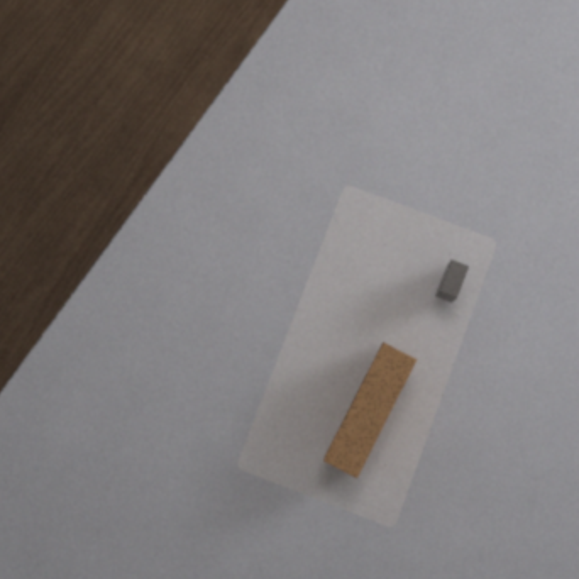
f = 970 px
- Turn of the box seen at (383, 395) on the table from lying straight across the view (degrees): 62
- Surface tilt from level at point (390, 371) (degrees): 0
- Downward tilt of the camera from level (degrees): 83
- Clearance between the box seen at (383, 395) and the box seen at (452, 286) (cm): 8.4
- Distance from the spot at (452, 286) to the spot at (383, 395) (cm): 15.1
